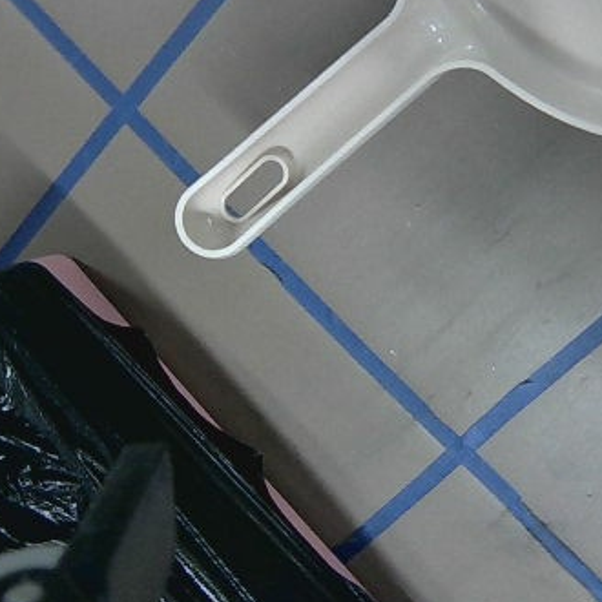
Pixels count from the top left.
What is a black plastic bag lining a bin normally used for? It is used to hold rubbish and keep the bin clean.
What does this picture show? A pale plastic object with a slotted handle lies over a grey surface marked with blue tape lines, near a pink-edged container covered in black plastic, with part of a dark gripper at the lower left.
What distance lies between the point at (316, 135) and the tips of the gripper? 0.181 m
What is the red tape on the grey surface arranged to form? The tape is blue, and it forms a grid.
